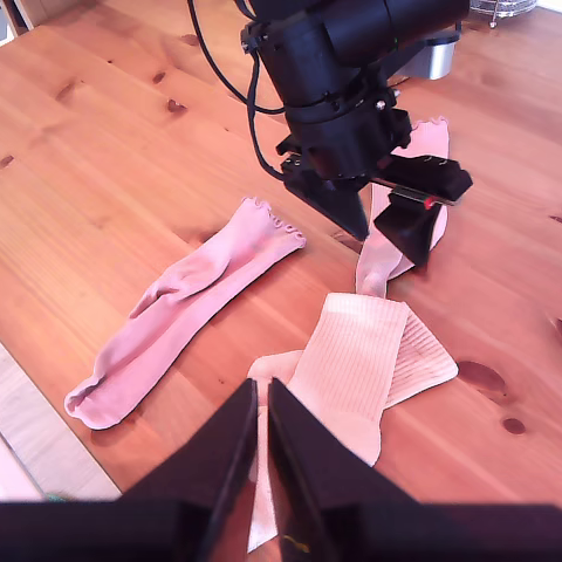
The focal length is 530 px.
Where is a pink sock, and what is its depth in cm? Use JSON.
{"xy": [197, 286], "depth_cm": 46.0}
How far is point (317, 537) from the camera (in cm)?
7.5
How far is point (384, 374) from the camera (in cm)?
38.4
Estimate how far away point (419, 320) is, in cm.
40.4
